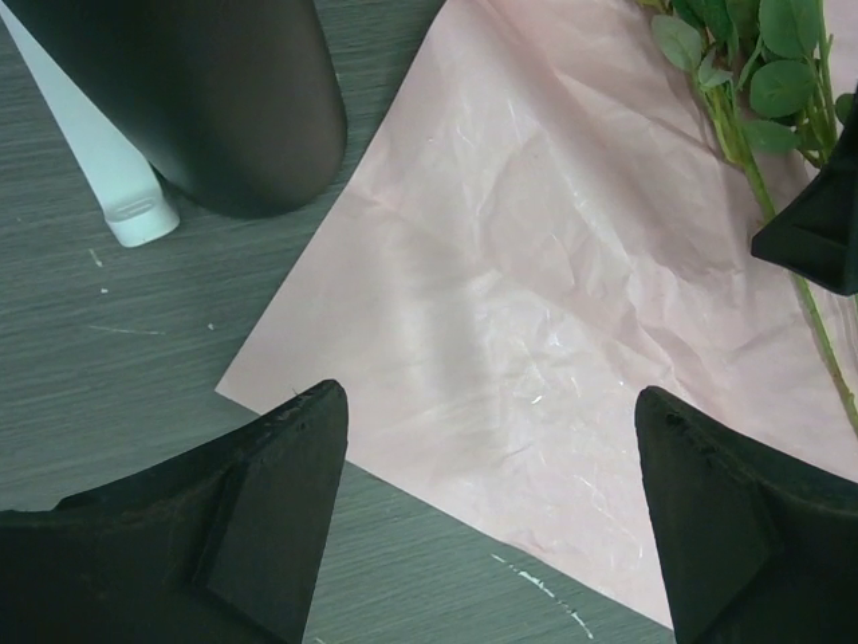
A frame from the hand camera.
Q: To move the black vase near column 204, row 73 toward the frame edge it is already nearest, should the wrist yaw right or left?
[A] left
[B] right
A: [B]
Q: As the wrist camera sees it, which direction, left or right, brings the gripper toward contact with the black vase near column 204, row 73?
[A] left
[B] right
A: [A]
